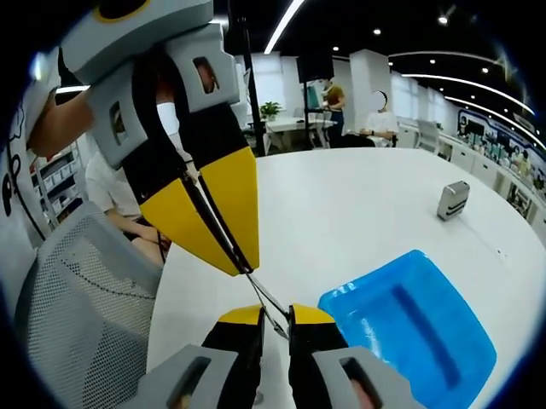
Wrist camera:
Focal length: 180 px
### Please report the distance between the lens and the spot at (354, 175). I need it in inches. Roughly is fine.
17

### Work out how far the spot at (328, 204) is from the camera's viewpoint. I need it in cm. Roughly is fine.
33

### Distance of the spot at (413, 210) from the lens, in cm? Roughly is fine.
29

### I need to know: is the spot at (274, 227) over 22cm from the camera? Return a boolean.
true

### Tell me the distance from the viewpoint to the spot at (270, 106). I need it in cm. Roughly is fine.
256

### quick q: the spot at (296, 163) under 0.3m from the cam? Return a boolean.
false

